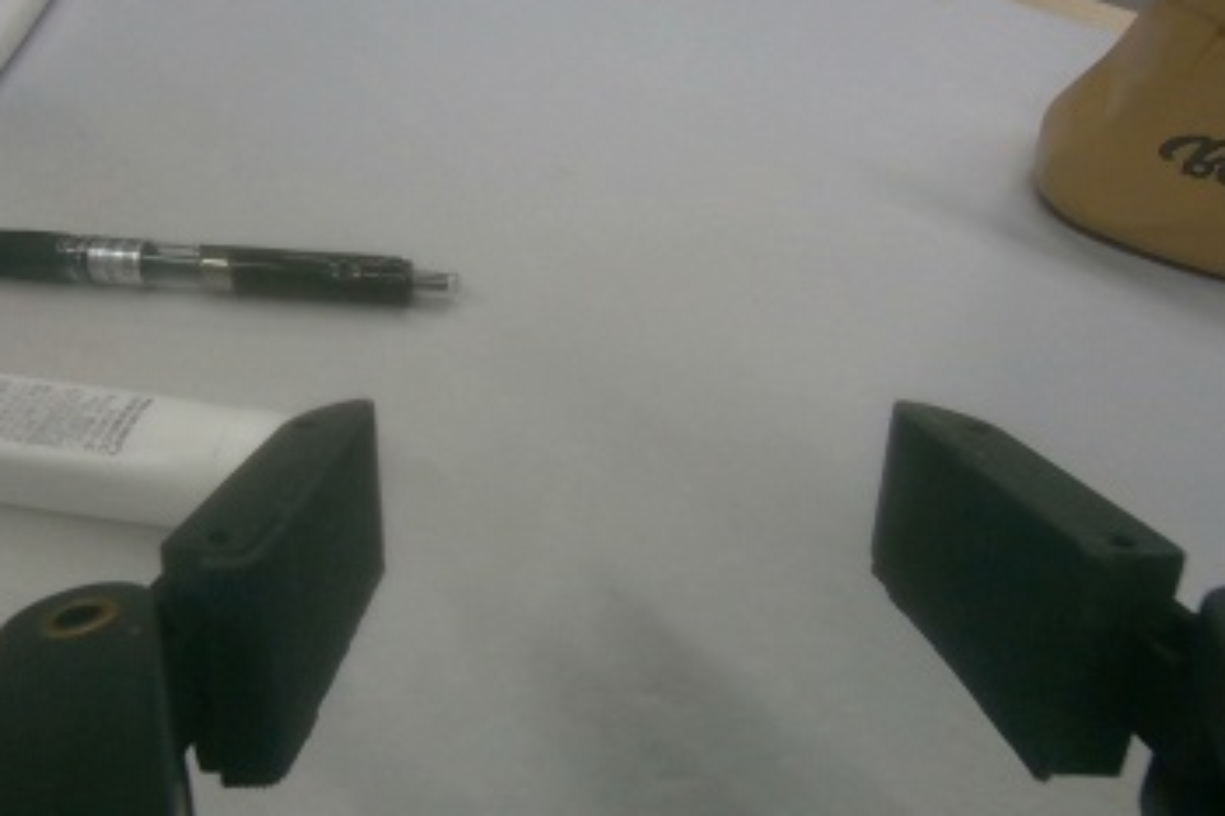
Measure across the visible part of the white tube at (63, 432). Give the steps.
Physical span ≈ 2.3 cm
Opposite edges: (52, 511), (70, 386)
Span in pixels = sqrt((70 - 52)^2 + (511 - 386)^2) = 126 px
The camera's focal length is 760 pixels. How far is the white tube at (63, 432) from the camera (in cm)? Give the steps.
Depth = focal length * physical span / span in pixels = 760 * 2.3 / 126 = 13.9 cm
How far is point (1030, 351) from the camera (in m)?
0.190
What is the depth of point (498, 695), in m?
0.130
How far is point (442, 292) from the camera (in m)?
0.195
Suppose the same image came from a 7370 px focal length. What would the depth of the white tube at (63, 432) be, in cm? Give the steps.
Depth = focal length * physical span / span in pixels = 7370 * 2.3 / 126 = 134.5 cm
